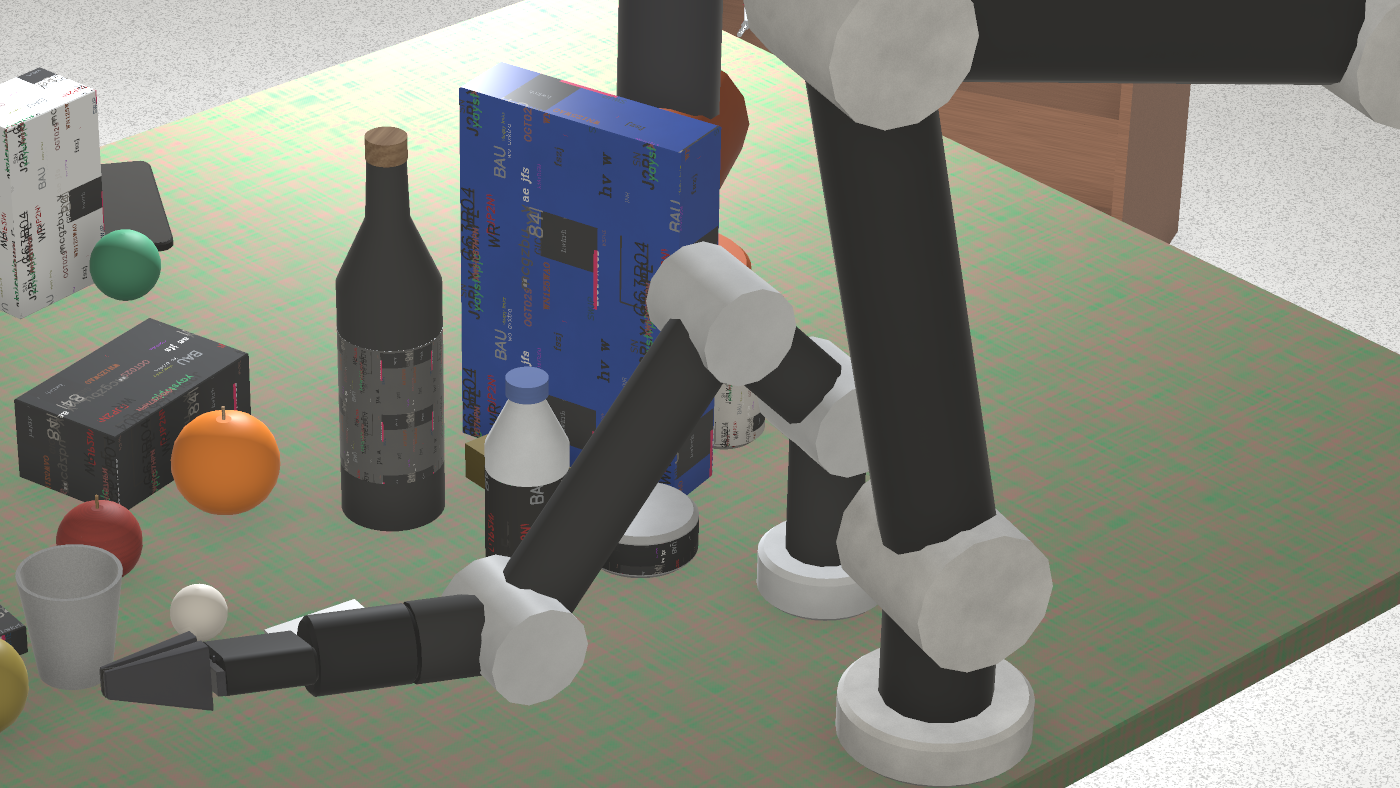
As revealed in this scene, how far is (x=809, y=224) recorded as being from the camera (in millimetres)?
3398

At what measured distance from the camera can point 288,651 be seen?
103.20 inches

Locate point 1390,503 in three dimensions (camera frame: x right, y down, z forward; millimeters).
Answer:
(512, 81, 3027)

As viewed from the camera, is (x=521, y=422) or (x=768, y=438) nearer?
(x=521, y=422)

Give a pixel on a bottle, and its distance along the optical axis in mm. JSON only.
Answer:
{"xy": [390, 355], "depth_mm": 2892}

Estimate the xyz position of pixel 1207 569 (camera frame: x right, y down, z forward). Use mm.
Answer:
(366, 127, 2942)

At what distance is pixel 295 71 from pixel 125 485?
2252mm

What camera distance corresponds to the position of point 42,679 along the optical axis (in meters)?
2.79

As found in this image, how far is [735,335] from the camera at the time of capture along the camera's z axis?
2.71m

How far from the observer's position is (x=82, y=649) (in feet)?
9.05

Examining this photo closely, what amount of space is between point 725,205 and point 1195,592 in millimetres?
679

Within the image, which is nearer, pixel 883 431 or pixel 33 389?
pixel 883 431

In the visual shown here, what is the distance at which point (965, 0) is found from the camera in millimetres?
2411

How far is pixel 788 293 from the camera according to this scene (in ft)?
10.80

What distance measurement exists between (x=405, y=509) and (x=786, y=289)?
474 mm

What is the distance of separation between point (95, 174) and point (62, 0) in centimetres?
215.7

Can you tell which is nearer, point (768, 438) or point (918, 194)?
point (918, 194)

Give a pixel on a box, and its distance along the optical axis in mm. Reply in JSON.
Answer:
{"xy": [125, 412], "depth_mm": 2972}

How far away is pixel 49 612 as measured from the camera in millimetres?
2738
